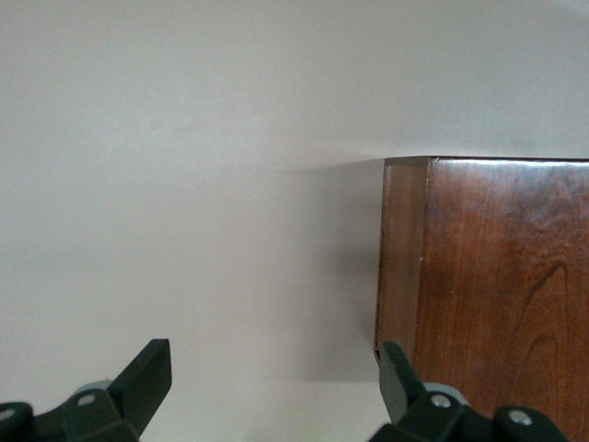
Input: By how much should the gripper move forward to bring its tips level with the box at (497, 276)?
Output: 23.8 cm.
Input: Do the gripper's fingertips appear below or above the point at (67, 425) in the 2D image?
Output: Above.
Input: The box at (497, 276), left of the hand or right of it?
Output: Right.
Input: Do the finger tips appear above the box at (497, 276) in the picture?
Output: No.
